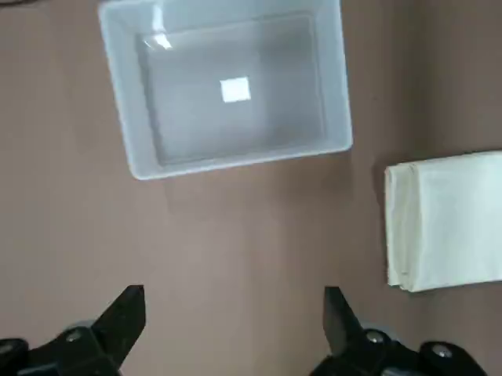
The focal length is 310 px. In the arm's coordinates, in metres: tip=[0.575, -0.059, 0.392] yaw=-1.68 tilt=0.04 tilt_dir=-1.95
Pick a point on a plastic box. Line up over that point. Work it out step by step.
Plastic box: at (225, 82)
Spot straight below the gripper: (243, 190)
Gap right in the picture ≈ -0.030 m
Gap up in the picture ≈ 0.187 m
Picture right, in the arm's axes = (cos(yaw), sin(yaw)) = (cos(-1.68), sin(-1.68)) = (-0.109, -0.994)
Picture up, in the arm's axes = (-sin(yaw), cos(yaw)) = (0.994, -0.109)
Move = gap right × picture right + gap up × picture up = -0.030 × (-0.109, -0.994) + 0.187 × (0.994, -0.109) = (0.189, 0.009) m
Goal = tip + move = (0.575, -0.059) + (0.189, 0.009) = (0.764, -0.050) m
Length of the move = √(0.189² + 0.009²) = 0.189 m
Lined up before moving (within 0.02 m)? 0.189 ≥ 0.02, so no
